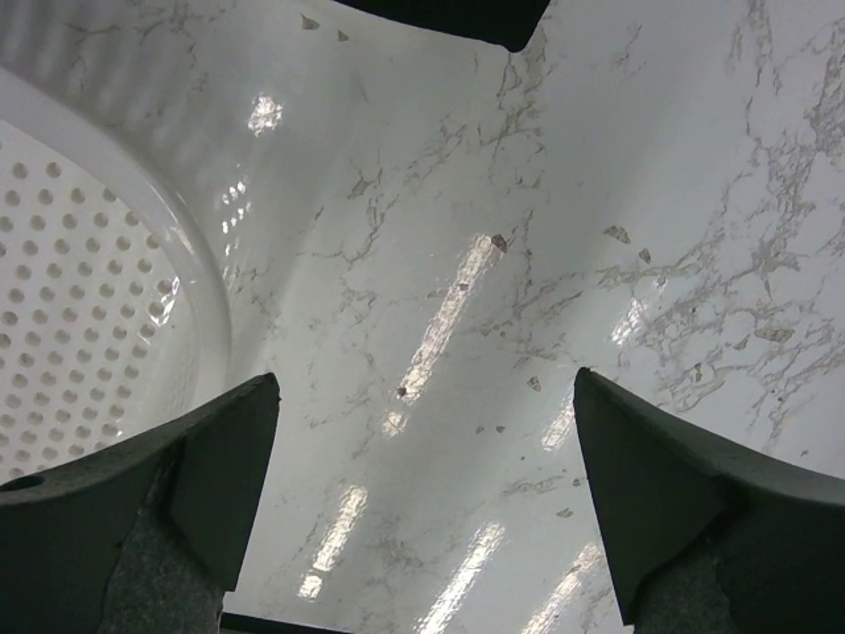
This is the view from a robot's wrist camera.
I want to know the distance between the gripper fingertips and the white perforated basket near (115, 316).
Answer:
16.6 cm
